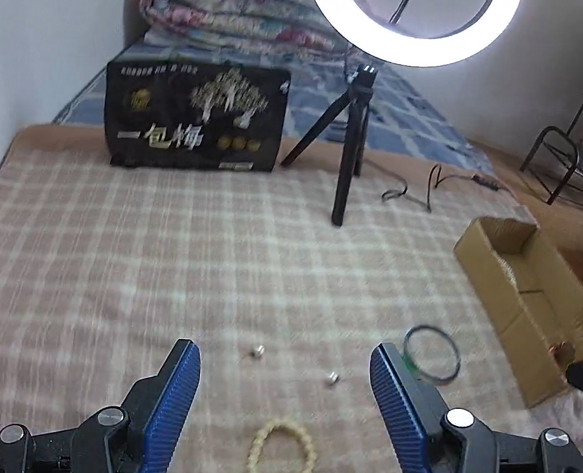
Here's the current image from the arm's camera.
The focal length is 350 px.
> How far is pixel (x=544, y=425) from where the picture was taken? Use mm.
284 mm
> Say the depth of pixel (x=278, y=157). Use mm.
529 mm
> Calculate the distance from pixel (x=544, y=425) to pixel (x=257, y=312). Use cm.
35.6 cm
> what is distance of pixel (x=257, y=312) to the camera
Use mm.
323 mm
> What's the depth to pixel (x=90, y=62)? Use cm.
67.0 cm
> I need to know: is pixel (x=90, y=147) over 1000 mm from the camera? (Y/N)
N
